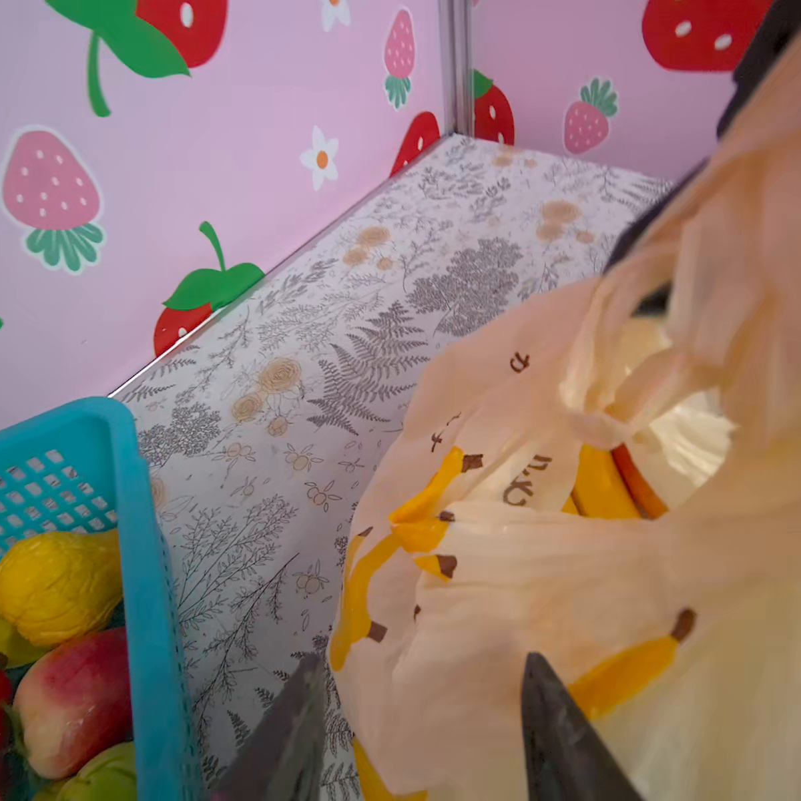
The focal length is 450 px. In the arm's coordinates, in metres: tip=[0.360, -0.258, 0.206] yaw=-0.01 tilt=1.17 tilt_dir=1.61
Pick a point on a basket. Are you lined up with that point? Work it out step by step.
Basket: pixel (55, 474)
Where the gripper would land if it went straight down: (468, 767)
Offset right in the image: about -0.241 m
Offset up in the image: about 0.138 m
Image right, in the arm's axes = (cos(yaw), sin(yaw)) = (cos(-0.01), sin(-0.01)) = (1.000, -0.010)
Image up, in the arm's axes = (-sin(yaw), cos(yaw)) = (0.010, 1.000)
Move = offset right * image right + offset up * image up = -0.241 * (1.000, -0.010) + 0.138 * (0.010, 1.000) = (-0.240, 0.140) m
Target = tip + move = (0.360, -0.258) + (-0.240, 0.140) = (0.120, -0.118) m
Distance to move = sqrt((-0.240)^2 + 0.140^2) = 0.278 m
Lined up (within 0.02 m)? 0.278 >= 0.02, so no
